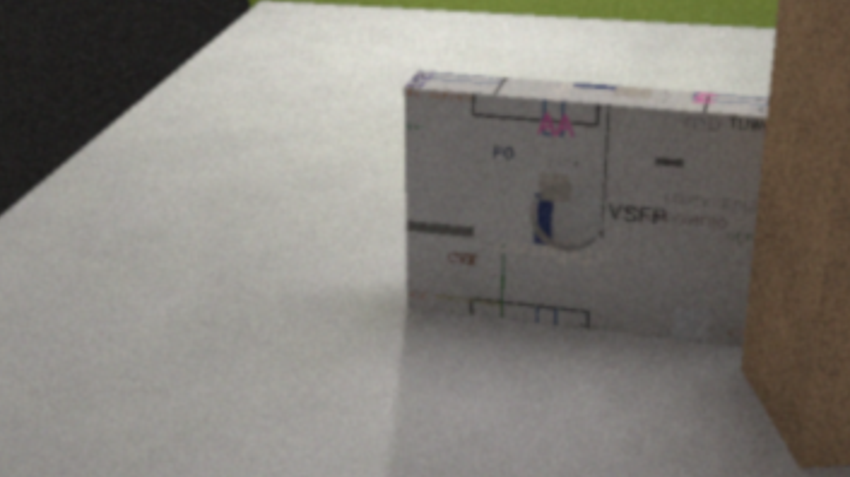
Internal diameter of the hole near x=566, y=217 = 40 mm
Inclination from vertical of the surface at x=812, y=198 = 0 degrees
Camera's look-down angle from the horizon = 24 degrees
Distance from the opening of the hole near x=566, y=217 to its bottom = 9 mm
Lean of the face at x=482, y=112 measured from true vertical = 0 degrees
